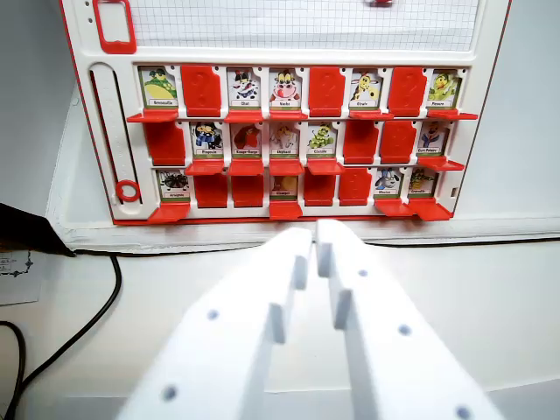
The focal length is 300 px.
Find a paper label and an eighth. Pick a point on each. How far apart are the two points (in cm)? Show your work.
Paper label: pixel (16, 273), depth ≈ 26.4 cm
Eighth: pixel (436, 138), depth ≈ 26.2 cm
Gap across the image ≈ 38.4 cm
Depth gap = 26.4 - 26.2 = 0.2 cm
Distance = √(gap across the image² + depth gap²) = √(38.4² + 0.2²) = 38.4 cm
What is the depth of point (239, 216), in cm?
27.2
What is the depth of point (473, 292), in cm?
28.3
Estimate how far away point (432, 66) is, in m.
0.232
